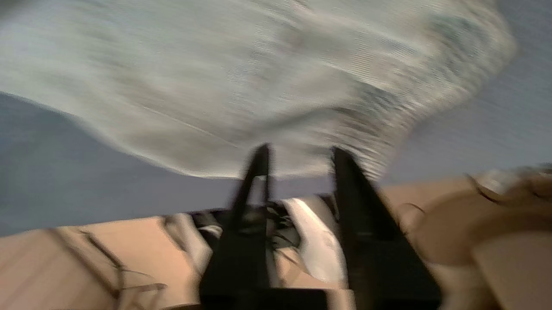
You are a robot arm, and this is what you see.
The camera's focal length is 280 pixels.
How far is the spot at pixel (x=236, y=115) from where the picture was taken? (in inches) A rough figure will do. Tell me briefly. The spot at pixel (x=236, y=115) sits about 9 in away.
How long would a straight line from the spot at pixel (x=260, y=126) to the spot at pixel (x=208, y=165) be? (in inches) A rough figure will do. Tell me briefly. Around 3 in, point to point.
How far off is the spot at pixel (x=260, y=126) from whoever took this picture? (in inches) A rough figure will do. Tell me briefly. Close to 9 in.
If you stretched a string from the spot at pixel (x=107, y=128) straight to the spot at pixel (x=236, y=115), how long would it be? (in inches) A rough figure will do. Tell me briefly. Roughly 5 in.
please estimate depth for the spot at pixel (x=188, y=167)
(in inches) A rough figure will do. Tell me briefly. 11 in.
Tell me the distance from the camera to the spot at pixel (x=17, y=37). (in inches) A rough figure will do. Tell me briefly. Depth: 9 in.
